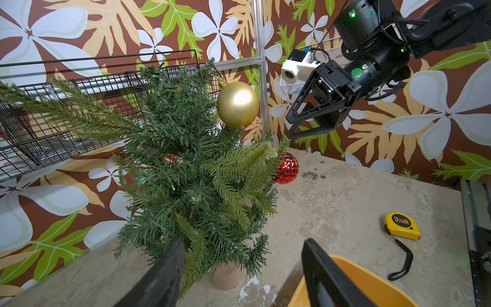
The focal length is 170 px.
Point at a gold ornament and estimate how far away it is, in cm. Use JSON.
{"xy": [237, 101], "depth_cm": 21.3}
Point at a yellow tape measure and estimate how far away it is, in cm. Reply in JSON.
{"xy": [401, 225], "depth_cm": 39.2}
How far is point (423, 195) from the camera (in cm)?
49.0
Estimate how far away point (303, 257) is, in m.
0.096
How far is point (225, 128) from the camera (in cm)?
25.8
